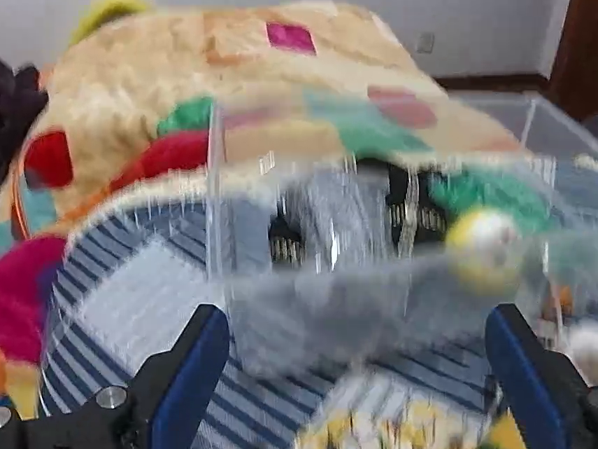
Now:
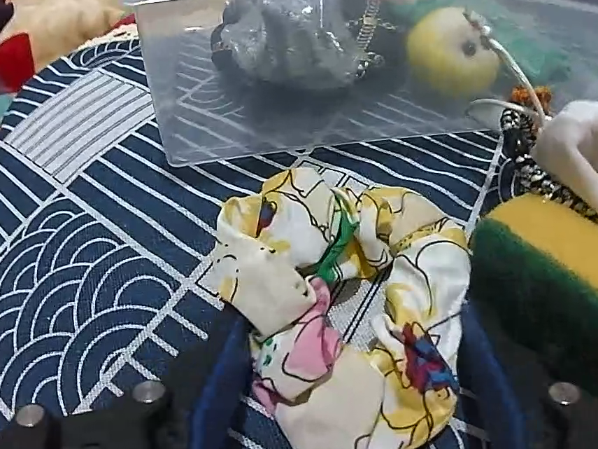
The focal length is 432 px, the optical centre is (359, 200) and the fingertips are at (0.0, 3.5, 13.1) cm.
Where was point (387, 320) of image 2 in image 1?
out of view
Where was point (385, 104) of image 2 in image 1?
[424, 306]
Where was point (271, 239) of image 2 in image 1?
out of view
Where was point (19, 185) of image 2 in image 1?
[96, 366]
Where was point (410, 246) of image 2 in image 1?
out of view
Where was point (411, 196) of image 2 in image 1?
[441, 420]
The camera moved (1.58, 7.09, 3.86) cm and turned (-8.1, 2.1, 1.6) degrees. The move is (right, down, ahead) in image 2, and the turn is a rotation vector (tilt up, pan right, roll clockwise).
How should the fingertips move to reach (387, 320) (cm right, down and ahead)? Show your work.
Same point in image 1: out of view, so can't triangulate
Estimated depth: about 11.4 cm
Right of the camera = (x - centre x) * depth / focal length = (387 - 359) * 11.4 / 432 = 0.7 cm
Down from the camera = (y - centre y) * depth / focal length = (320 - 200) * 11.4 / 432 = 3.2 cm
Offset = (right, down, depth) - fingertips = (0.7, 3.2, 11.4) - (0.0, 3.5, 13.1) = (0.7, -0.3, -1.7) cm
Would the fingertips close on that exact spot? yes
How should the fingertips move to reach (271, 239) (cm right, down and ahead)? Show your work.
Same point in image 1: out of view, so can't triangulate
Estimated depth: about 11.8 cm
Right of the camera = (x - centre x) * depth / focal length = (271 - 359) * 11.8 / 432 = -2.4 cm
Down from the camera = (y - centre y) * depth / focal length = (239 - 200) * 11.8 / 432 = 1.1 cm
Offset = (right, down, depth) - fingertips = (-2.4, 1.1, 11.8) - (0.0, 3.5, 13.1) = (-2.4, -2.4, -1.3) cm
Would the fingertips close on that exact spot? no
